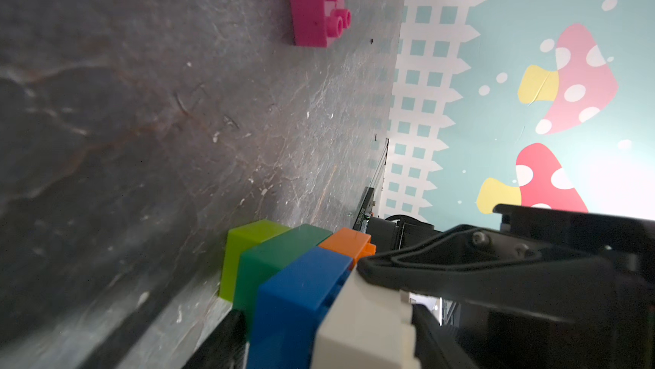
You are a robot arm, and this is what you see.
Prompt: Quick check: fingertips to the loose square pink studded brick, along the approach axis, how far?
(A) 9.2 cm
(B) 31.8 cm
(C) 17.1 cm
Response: A

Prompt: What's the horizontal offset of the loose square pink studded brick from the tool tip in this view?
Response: 0.3 cm left

